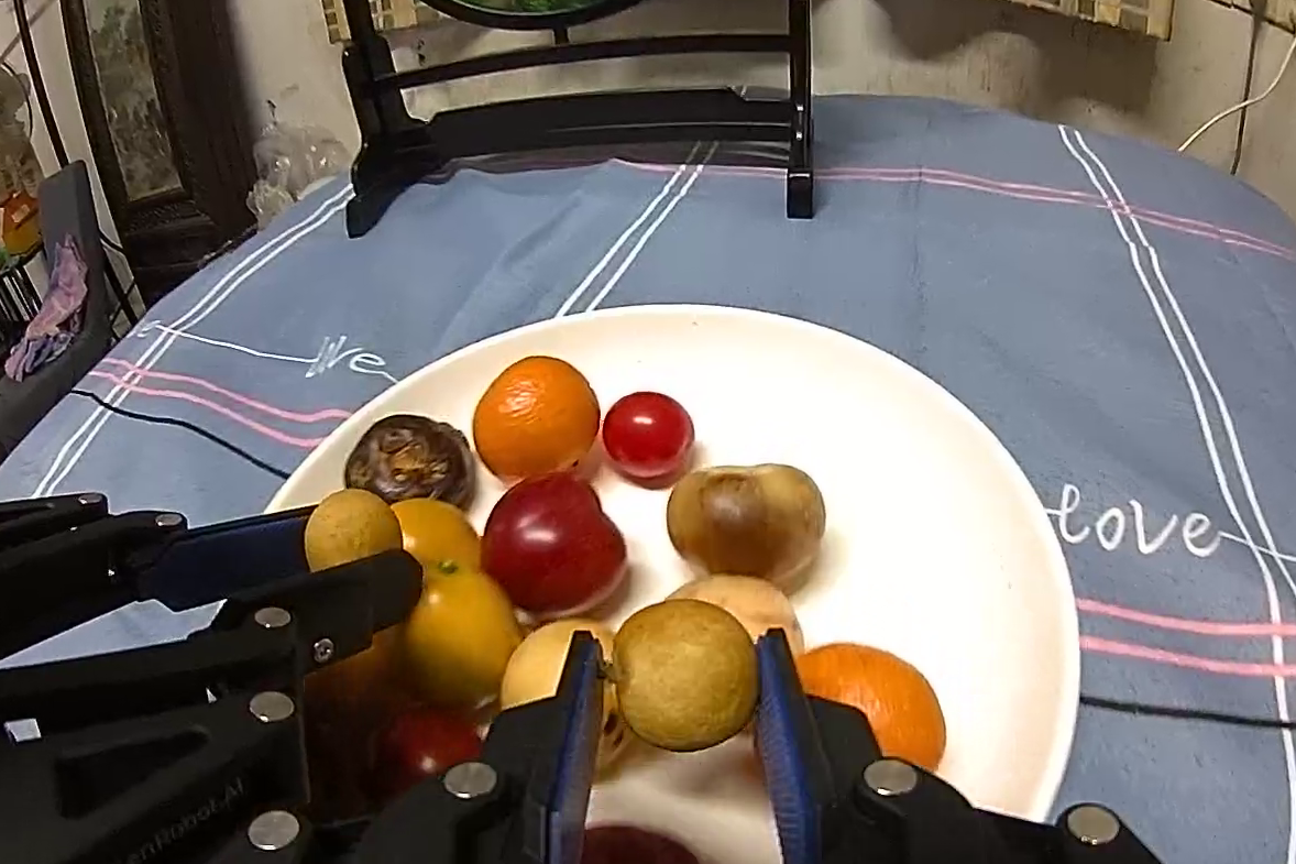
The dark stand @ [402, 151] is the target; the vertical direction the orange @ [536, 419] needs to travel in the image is up.
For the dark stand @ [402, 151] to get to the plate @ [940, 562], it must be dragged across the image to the right.
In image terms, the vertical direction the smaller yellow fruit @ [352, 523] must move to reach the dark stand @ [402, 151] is up.
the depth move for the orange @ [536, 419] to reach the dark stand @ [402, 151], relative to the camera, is farther
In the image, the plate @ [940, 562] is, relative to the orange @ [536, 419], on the right.
